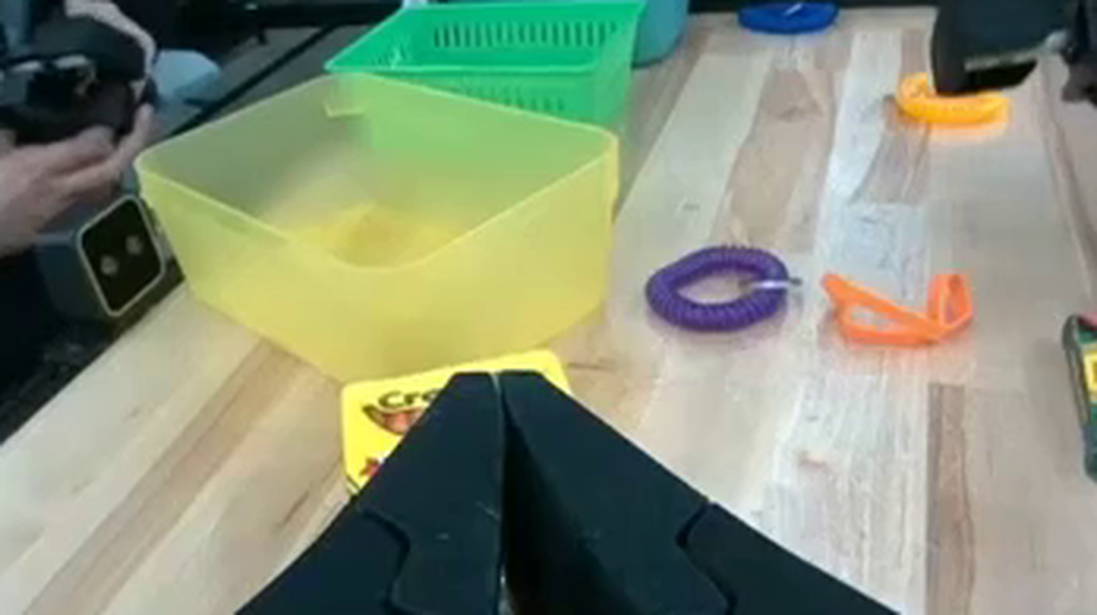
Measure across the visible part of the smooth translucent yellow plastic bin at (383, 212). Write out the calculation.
Physical size: about 18.6 cm
Opposite edges: (165, 228), (609, 228)
Size in pixels = 609 - 165 = 444 px
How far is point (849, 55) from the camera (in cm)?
60.6
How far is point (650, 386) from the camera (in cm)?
36.1
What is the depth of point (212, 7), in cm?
88.7
